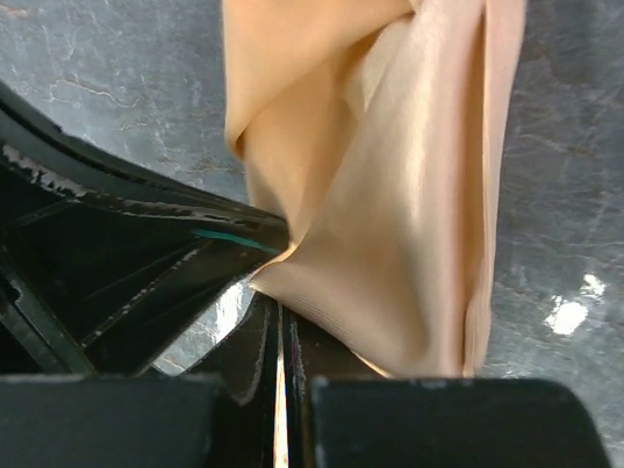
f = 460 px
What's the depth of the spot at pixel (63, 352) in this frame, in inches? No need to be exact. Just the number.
4

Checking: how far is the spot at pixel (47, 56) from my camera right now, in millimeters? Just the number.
214

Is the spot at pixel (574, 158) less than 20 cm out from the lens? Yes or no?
Yes

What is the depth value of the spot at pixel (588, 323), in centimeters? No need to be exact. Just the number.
13

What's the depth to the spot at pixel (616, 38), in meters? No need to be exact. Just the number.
0.10

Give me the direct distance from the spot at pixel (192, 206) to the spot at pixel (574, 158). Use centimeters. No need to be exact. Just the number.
10

